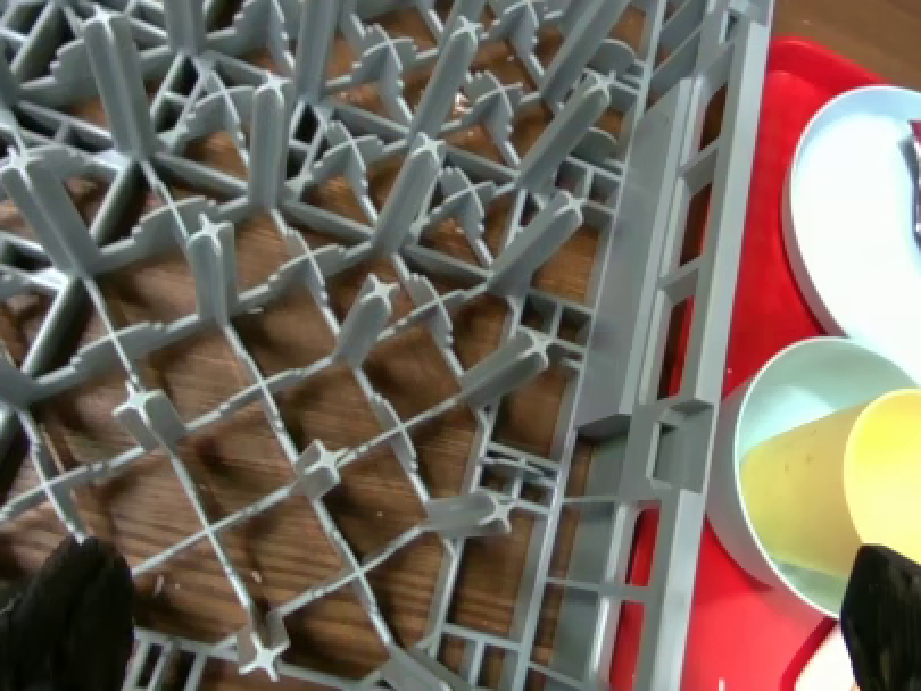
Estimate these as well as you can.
How far must I push the gripper forward so the fingertips line up with the plate at <863, 269>?
(A) 0.30 m (B) 0.53 m
=> A
How far to the left or right of where the gripper is pointing is the plate at <863, 269>?
(A) left: 0.20 m (B) right: 0.20 m
=> B
